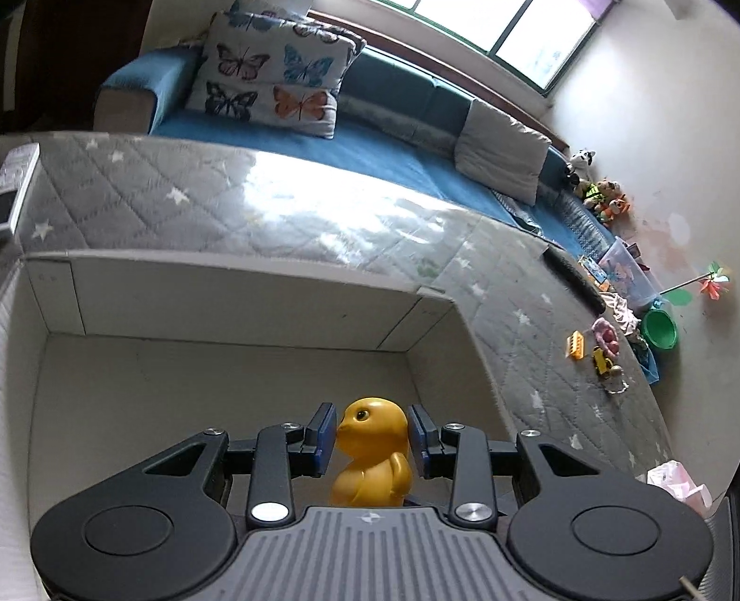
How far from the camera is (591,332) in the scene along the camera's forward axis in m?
0.481

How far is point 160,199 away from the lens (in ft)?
0.897

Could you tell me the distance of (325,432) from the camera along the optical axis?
11.2 centimetres

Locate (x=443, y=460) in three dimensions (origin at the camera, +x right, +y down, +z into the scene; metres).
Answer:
(0.022, 0.048, 0.095)

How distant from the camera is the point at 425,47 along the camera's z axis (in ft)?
6.164

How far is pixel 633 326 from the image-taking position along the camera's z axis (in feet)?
4.217

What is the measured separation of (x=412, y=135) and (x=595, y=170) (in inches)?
55.26

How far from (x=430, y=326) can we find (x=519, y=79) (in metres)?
2.813

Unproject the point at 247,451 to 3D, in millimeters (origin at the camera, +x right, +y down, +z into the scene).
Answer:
(-35, 42, 87)

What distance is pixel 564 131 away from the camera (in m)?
2.219

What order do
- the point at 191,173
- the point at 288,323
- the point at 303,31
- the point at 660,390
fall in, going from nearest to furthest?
the point at 288,323 < the point at 191,173 < the point at 303,31 < the point at 660,390

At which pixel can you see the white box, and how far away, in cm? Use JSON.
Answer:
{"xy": [238, 298], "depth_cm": 18.6}

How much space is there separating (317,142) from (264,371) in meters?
1.209

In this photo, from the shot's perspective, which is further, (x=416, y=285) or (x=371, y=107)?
(x=371, y=107)

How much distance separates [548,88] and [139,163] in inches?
123.74

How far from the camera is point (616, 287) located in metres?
1.587

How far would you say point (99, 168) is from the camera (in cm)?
26.3

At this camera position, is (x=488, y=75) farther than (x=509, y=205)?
Yes
